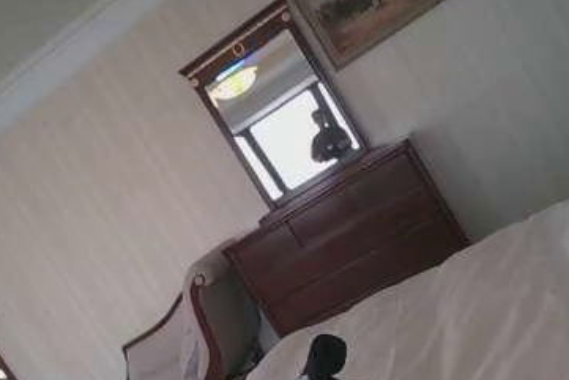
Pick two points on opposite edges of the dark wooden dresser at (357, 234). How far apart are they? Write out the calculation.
Physical span ≈ 112.3 cm
Edge pixels: (254, 297), (434, 189)
Span in the image = √((434 - 254)² + (297 - 189)²) = 210 px
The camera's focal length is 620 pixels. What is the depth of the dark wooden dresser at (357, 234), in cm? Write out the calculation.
Distance from the camera = focal length × physical span / span in the image = 620 × 112.3 / 210 = 331.6 cm
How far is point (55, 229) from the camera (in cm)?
414.2
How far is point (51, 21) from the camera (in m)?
3.501
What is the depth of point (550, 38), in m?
3.260
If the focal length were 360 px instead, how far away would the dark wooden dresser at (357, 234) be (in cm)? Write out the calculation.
Distance from the camera = focal length × physical span / span in the image = 360 × 112.3 / 210 = 192.5 cm
